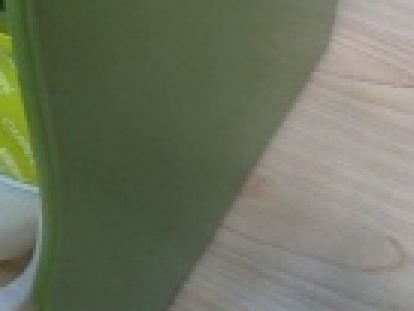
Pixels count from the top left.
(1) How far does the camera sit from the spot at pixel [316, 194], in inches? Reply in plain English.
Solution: Seen from the camera, the spot at pixel [316, 194] lies at a depth of 7.6 inches.
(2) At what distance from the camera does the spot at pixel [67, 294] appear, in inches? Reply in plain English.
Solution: The depth of the spot at pixel [67, 294] is 4.1 inches.
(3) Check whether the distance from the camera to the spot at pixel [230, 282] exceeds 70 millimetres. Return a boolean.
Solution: true
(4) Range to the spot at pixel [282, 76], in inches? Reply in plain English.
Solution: The distance between the lens and the spot at pixel [282, 76] is 7.2 inches.
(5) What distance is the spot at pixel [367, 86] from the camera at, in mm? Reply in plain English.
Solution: The distance from the camera to the spot at pixel [367, 86] is 218 millimetres.
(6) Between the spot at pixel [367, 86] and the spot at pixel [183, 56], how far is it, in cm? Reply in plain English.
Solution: The actual distance between the spot at pixel [183, 56] and the spot at pixel [367, 86] is close to 12.3 centimetres.
